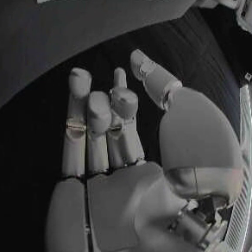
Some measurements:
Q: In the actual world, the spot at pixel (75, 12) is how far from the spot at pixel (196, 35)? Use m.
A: 2.108 meters
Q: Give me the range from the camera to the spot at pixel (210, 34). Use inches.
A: 69.7 inches
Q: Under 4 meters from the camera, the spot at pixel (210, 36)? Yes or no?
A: yes
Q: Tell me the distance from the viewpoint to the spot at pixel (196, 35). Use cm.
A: 145.9 centimeters
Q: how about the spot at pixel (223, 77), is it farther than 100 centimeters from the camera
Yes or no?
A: yes
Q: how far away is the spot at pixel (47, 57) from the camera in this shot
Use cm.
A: 19.9 centimeters
